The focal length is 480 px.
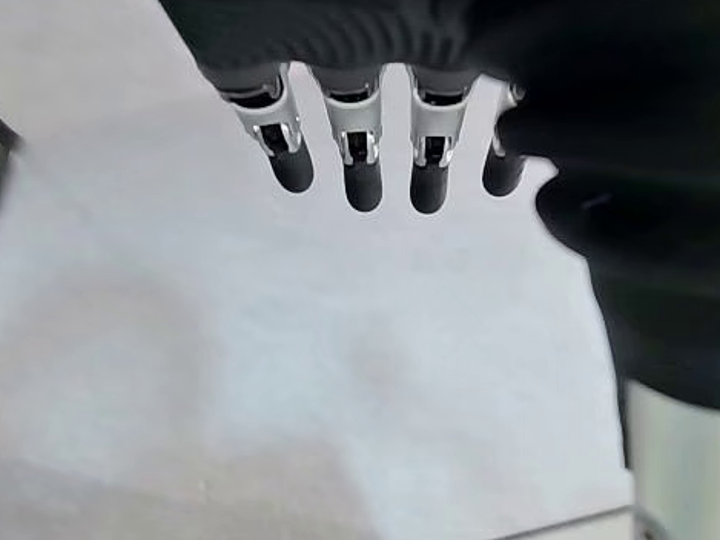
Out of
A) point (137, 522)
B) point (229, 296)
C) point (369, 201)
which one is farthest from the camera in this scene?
point (229, 296)

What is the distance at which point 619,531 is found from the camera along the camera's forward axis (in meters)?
0.630

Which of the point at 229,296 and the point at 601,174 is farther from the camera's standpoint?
the point at 229,296

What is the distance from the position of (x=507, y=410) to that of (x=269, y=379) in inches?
14.27

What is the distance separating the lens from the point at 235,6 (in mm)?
71

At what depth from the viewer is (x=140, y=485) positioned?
2.251ft

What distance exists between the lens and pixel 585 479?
2.172ft

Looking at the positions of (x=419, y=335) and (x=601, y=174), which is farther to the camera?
(x=419, y=335)

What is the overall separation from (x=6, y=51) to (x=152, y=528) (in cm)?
96.1

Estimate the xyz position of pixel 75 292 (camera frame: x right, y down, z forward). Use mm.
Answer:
(-453, 35, 826)

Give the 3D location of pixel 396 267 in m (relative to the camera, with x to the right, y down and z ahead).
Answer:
(0.065, -0.004, 0.825)

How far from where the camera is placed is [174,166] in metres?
0.941

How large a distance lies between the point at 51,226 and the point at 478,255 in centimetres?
74.2

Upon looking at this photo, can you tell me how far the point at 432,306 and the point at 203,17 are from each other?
737 mm

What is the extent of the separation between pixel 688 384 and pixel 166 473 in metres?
0.739

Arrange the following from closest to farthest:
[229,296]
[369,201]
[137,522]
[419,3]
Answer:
1. [419,3]
2. [369,201]
3. [137,522]
4. [229,296]

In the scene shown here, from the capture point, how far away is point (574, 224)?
0.074 meters

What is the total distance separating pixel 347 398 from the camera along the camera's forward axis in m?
0.729

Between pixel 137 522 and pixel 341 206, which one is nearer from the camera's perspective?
pixel 137 522

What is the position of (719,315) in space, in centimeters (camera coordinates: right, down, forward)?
(5.0, 0.6, 6.2)

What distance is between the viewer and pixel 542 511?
64.7 centimetres

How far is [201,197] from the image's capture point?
90.7 cm

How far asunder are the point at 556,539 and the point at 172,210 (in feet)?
2.631
